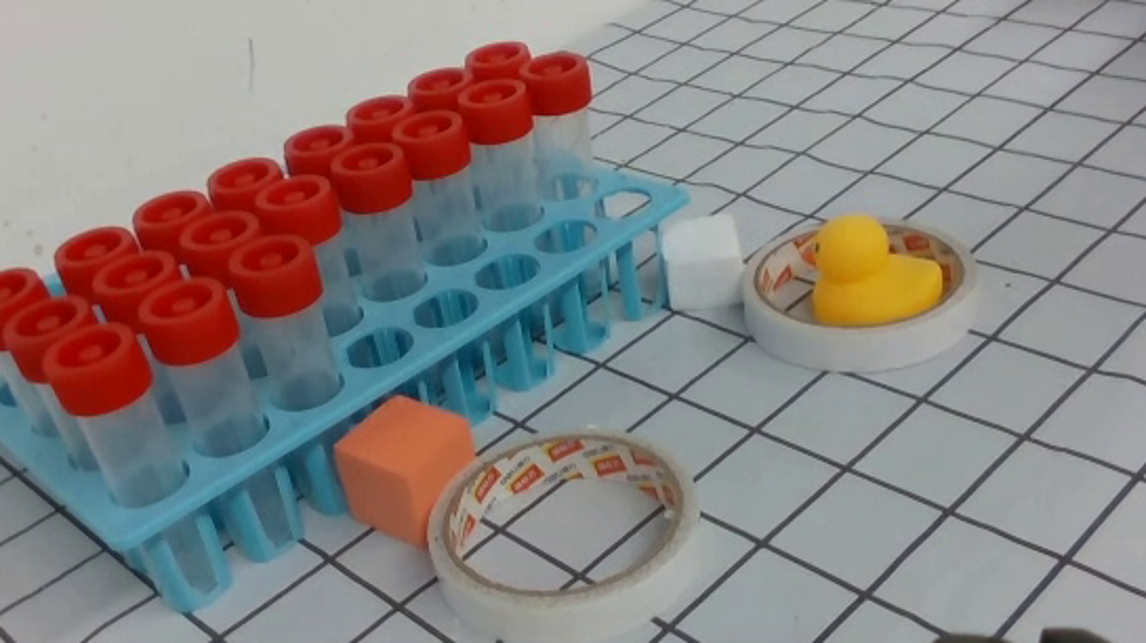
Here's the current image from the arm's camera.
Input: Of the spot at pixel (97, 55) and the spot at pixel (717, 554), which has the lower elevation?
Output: spot at pixel (717, 554)
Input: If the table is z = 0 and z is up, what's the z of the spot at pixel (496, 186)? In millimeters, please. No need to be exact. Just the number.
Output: 73
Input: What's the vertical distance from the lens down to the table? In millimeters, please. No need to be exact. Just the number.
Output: 294
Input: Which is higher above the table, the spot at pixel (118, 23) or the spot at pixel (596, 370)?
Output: spot at pixel (118, 23)
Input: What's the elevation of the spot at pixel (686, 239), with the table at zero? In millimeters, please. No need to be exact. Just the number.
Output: 28
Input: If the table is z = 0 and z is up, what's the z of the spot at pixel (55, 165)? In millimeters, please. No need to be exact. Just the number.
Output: 71
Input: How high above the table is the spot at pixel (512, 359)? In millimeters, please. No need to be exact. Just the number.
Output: 16
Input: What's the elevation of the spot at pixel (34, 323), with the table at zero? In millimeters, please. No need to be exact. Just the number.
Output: 104
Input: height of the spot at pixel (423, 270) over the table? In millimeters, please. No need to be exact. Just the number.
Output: 55
